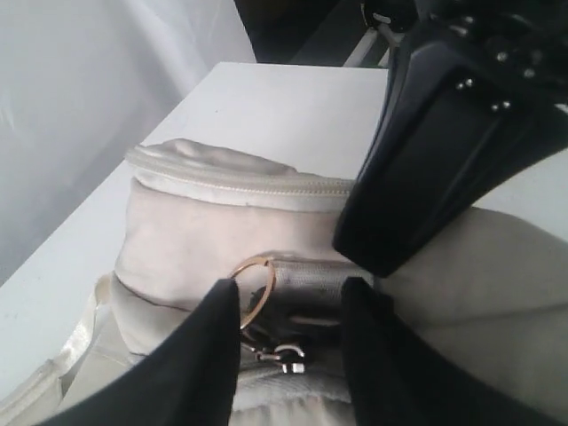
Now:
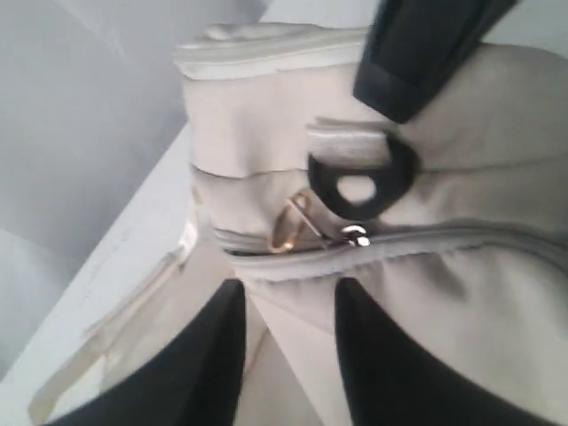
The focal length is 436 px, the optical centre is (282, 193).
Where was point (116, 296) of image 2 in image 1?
out of view
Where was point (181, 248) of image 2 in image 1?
[66, 355]
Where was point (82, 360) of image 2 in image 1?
out of view
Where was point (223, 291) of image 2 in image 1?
on the gripper
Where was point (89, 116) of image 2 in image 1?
out of view
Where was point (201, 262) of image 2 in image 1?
[95, 380]
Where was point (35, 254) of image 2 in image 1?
out of view
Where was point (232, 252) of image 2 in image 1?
hidden
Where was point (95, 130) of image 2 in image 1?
out of view
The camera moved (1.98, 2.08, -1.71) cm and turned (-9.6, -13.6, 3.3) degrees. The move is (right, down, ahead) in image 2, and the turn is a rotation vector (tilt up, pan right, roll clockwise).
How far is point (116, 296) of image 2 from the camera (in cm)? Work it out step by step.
Match in image 1: out of view, so can't triangulate
Estimated depth ≈ 43.3 cm
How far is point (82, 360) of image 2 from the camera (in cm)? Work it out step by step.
Match in image 1: out of view, so can't triangulate
Estimated depth ≈ 40.7 cm
